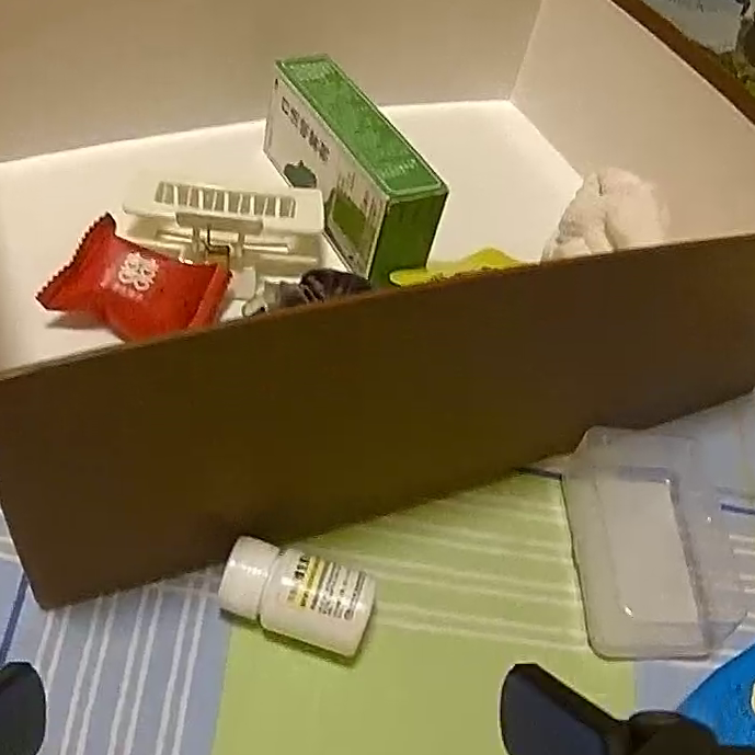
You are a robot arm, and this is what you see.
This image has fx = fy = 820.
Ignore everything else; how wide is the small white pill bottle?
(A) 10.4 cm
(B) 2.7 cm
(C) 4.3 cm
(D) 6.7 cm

B

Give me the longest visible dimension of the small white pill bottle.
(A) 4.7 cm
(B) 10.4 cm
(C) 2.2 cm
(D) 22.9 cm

A

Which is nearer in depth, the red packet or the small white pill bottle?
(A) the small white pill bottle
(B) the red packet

A

